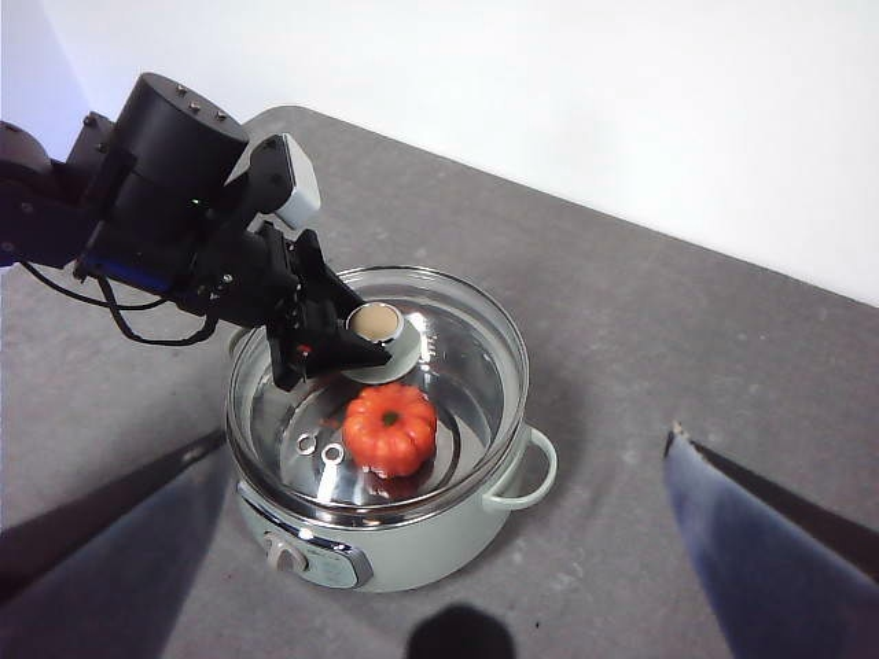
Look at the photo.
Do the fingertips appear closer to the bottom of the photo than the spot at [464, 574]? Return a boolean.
False
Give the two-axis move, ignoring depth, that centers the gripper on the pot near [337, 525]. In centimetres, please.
7.6 cm left; 20.5 cm down
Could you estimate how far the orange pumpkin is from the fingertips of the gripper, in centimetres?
Approximately 38.5 cm
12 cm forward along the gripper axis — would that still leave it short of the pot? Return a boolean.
True
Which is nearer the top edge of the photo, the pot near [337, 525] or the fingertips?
The fingertips
